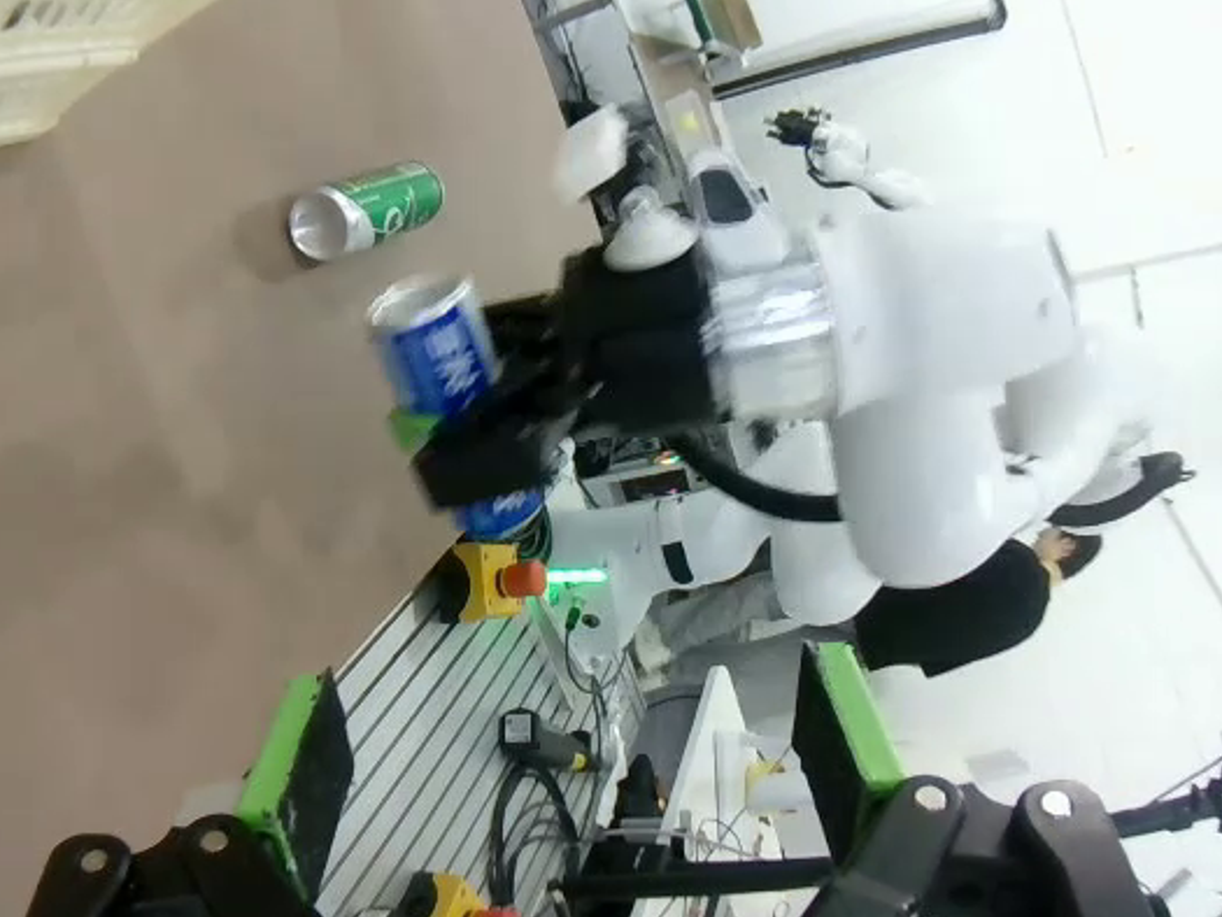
Hey, how wide's the green can @ (364, 212)? [cm]
=> 4.8 centimetres.
camera to the green can @ (364, 212) distance pls
[cm]
=> 51.6 centimetres.
